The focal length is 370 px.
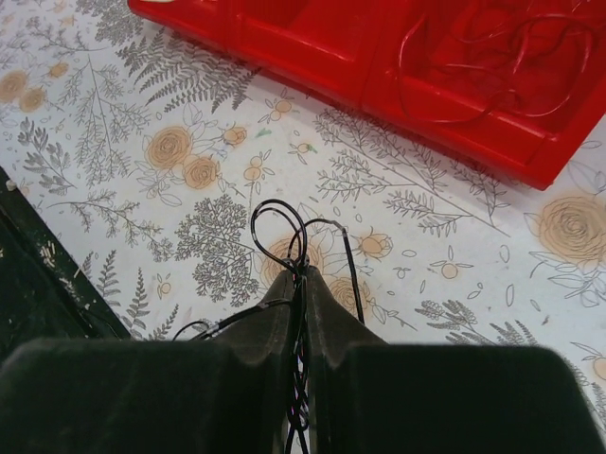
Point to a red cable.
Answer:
(521,47)

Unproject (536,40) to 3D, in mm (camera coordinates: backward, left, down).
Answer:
(-258, -163, -134)

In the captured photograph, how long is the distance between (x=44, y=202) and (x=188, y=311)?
0.172 m

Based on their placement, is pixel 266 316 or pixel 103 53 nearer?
pixel 266 316

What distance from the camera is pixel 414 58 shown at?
0.778 ft

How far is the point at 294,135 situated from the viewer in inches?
10.95

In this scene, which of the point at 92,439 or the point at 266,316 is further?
the point at 266,316

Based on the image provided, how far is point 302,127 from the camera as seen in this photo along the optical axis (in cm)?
27.9

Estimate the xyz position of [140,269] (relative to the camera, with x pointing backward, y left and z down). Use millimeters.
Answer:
(-267, 117, 27)

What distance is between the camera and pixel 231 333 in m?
0.083

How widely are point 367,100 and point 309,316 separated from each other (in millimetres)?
179

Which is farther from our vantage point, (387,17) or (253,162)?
(253,162)

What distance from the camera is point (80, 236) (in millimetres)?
288

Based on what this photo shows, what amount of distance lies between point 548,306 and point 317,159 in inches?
6.65

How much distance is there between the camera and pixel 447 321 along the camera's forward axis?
213mm

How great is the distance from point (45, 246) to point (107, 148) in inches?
3.75

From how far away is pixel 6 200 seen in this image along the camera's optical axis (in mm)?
326

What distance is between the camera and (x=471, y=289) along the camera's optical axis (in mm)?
216
